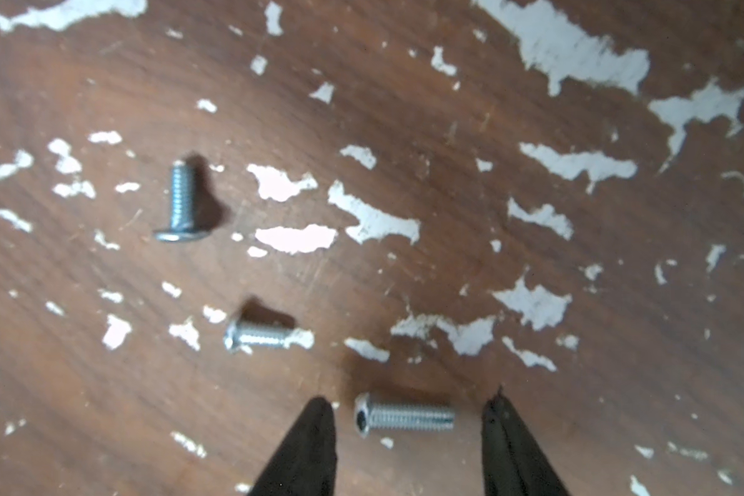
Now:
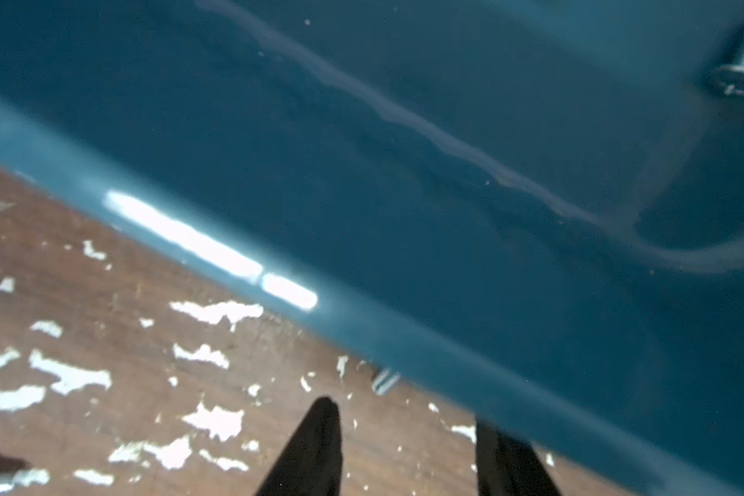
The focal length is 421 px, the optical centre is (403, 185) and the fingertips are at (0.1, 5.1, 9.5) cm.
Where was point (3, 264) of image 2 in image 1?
[326, 65]
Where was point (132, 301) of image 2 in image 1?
[473, 135]
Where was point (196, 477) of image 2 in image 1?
[489, 370]
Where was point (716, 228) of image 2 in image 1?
out of view
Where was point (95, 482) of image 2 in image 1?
[366, 356]
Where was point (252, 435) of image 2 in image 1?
[573, 329]
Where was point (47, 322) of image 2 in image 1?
[361, 148]
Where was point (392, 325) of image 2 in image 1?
out of view
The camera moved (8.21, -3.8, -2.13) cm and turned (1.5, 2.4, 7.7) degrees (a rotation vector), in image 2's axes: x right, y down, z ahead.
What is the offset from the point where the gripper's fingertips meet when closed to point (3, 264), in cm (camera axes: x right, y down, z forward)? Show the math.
Match in image 1: (326, 65)
Lens distortion: small
With the camera's turn undone = (326, 65) rotated by (-1.5, -2.4, -7.7) degrees = (294, 88)
Shift in x = 294 - 3 = 291 px
Pixels from centre = 294 - 403 = -109 px
Depth = (focal length × move right - pixels from centre × move ahead) / shift = (421 × 8.21 - (-109) × (-2.13)) / 291 = (3456.41 - 232.17) / 291 = 3224.24 / 291 = 11.1 cm
Right of the camera = (x - centre x) × depth / focal length = (3 - 403) × 11.1 / 421 = -10.5 cm
Down from the camera = (y - centre y) × depth / focal length = (264 - 185) × 11.1 / 421 = 2.1 cm
From the fingertips = (right, down, depth) - fingertips = (-10.5, 2.1, 11.1) - (0.1, 5.1, 9.5) = (-10.6, -3.0, 1.6) cm
Would the fingertips close on that exact spot? no
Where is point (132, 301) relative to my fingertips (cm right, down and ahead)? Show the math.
Match in image 1: (473, 135)
Lens distortion: small
With the camera's turn undone = (473, 135) rotated by (-1.5, -2.4, -7.7) degrees = (448, 139)
Shift in x = 448 - 132 = 316 px
Pixels from centre = 448 - 403 = 45 px
Depth = (focal length × move right - pixels from centre × move ahead) / shift = (421 × 8.21 - 45 × (-2.13)) / 316 = (3456.41 - (-95.85)) / 316 = 3552.26 / 316 = 11.2 cm
Right of the camera ≈ -7.2 cm
Down from the camera ≈ 2.9 cm
From the fingertips = (right, down, depth) - fingertips = (-7.2, 2.9, 11.2) - (0.1, 5.1, 9.5) = (-7.3, -2.2, 1.7) cm
Would the fingertips close on that exact spot? no
